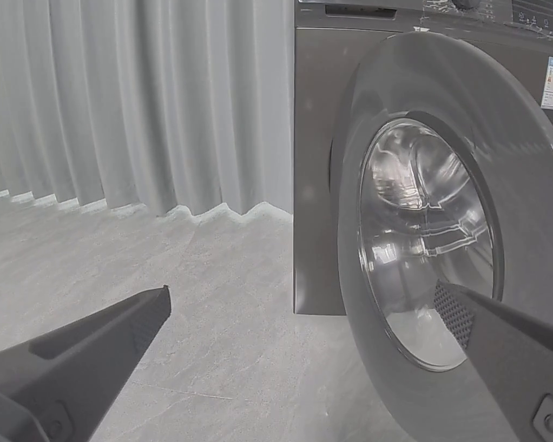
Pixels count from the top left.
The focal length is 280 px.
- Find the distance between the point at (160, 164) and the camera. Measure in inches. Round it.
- 44 inches
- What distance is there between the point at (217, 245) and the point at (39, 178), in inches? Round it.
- 41 inches
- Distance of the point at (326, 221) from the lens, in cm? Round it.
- 60 centimetres
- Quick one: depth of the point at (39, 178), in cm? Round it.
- 122 centimetres
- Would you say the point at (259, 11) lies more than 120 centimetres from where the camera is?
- no
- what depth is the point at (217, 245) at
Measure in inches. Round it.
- 42 inches
